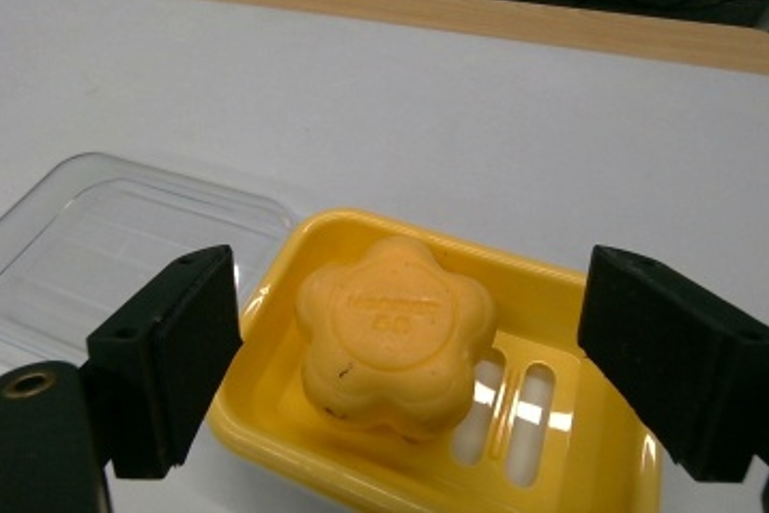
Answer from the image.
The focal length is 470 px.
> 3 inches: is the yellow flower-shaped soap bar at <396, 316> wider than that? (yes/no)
No.
